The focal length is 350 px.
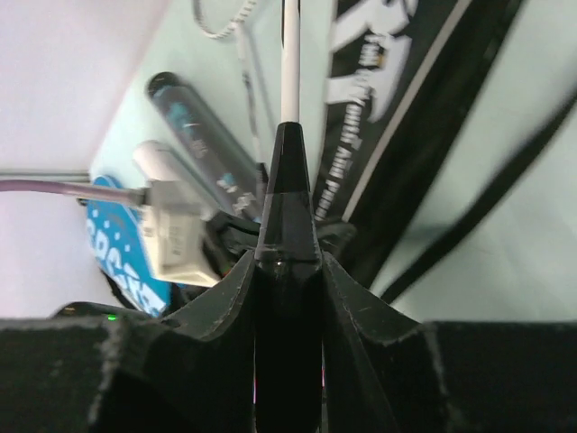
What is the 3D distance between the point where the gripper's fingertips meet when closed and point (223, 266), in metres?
0.10

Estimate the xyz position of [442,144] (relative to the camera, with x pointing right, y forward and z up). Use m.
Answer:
(0.142, 0.334, 0.071)

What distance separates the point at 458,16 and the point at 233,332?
35.1 centimetres

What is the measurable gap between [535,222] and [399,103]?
0.546 feet

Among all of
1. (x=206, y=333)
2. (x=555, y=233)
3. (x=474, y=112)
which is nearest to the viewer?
(x=206, y=333)

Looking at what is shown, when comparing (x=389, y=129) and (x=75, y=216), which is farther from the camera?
(x=75, y=216)

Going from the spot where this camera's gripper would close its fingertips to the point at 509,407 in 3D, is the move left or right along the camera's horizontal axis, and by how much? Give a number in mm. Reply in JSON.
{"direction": "right", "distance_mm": 20}

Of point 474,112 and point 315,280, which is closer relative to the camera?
point 315,280

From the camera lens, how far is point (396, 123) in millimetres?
361

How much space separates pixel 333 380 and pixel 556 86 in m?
0.31

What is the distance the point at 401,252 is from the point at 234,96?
1.124 feet

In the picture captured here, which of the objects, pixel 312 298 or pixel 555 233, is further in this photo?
pixel 555 233

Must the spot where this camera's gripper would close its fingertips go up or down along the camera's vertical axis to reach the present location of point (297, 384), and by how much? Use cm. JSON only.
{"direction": "down", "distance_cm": 3.5}

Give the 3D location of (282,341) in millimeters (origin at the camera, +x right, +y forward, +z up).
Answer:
(-3, 111, -38)

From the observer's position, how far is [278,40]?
0.46 meters

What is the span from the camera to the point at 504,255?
314 millimetres

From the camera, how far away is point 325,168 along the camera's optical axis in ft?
1.35

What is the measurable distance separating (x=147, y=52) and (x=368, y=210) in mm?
591

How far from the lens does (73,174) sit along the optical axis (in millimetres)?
983

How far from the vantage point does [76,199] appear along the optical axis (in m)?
0.98

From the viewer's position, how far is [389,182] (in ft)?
1.21

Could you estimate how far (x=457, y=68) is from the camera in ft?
1.04

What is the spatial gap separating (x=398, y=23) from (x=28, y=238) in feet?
3.13

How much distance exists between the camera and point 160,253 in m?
0.20

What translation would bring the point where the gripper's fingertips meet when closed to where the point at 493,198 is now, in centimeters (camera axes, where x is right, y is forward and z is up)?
(17.9, 16.0, 3.5)

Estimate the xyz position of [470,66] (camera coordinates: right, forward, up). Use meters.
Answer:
(0.158, 0.310, 0.136)

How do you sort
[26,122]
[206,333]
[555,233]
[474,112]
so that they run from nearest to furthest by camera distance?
[206,333], [555,233], [474,112], [26,122]
